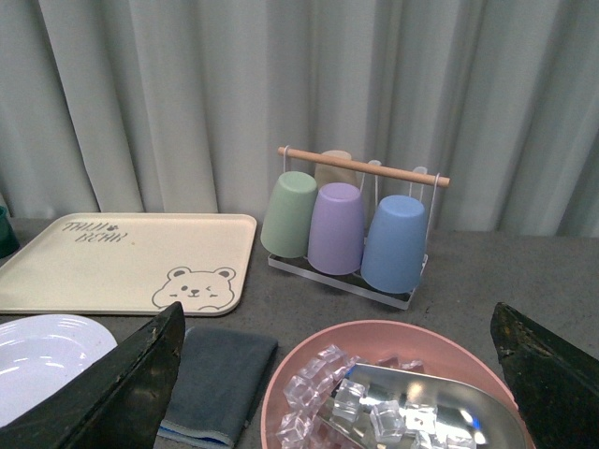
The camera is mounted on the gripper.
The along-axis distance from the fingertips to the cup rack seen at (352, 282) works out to 35.3 cm.
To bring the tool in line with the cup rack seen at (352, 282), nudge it right.
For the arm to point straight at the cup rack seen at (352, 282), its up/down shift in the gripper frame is 26.9 cm down.
